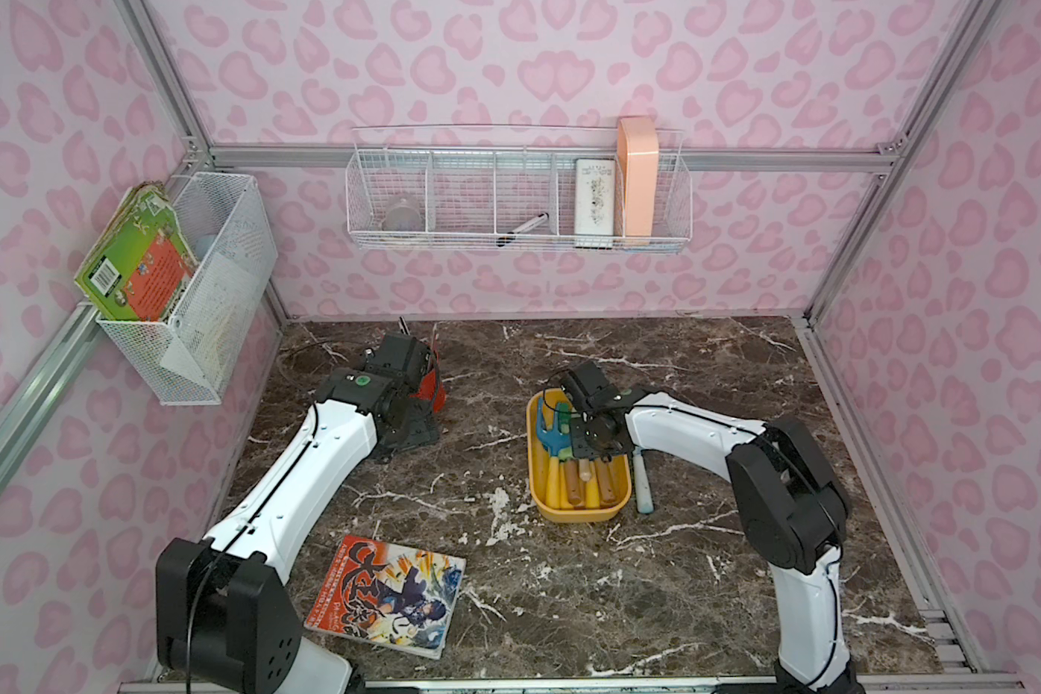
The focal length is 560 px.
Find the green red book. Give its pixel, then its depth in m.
(139, 266), 0.735 m
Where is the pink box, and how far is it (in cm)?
(637, 140), 83.1 cm
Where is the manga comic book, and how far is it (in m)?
(387, 594), 0.847 m
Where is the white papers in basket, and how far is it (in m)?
(218, 304), 0.876 m
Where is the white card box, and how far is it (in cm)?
(595, 177), 93.5 cm
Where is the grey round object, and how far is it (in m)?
(403, 218), 0.990 m
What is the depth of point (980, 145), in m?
0.835
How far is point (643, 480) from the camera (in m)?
0.960
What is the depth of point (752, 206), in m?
1.076
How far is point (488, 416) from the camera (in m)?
1.076
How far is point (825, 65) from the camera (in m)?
0.880
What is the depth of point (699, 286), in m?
1.222
